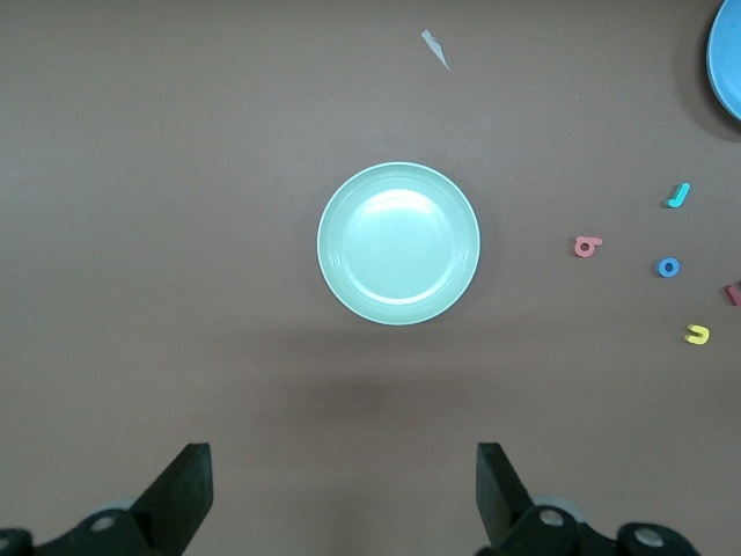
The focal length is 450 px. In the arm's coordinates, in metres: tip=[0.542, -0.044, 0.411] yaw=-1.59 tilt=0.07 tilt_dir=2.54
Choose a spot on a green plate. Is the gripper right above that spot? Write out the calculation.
Green plate: pixel (397, 238)
Going straight down, the gripper lands at: (379, 283)
Error right in the image: about 0.024 m
Error up in the image: about 0.056 m
Image right, in the arm's axes = (cos(yaw), sin(yaw)) = (cos(-1.59), sin(-1.59)) = (-0.019, -1.000)
Image up, in the arm's axes = (-sin(yaw), cos(yaw)) = (1.000, -0.019)
Move = error right * image right + error up * image up = 0.024 * (-0.019, -1.000) + 0.056 * (1.000, -0.019) = (0.056, -0.025) m
Goal = tip + move = (0.542, -0.044) + (0.056, -0.025) = (0.598, -0.069) m
Length of the move = sqrt(0.056^2 + (-0.025)^2) = 0.061 m
Lined up (within 0.02 m)? 0.061 >= 0.02, so no
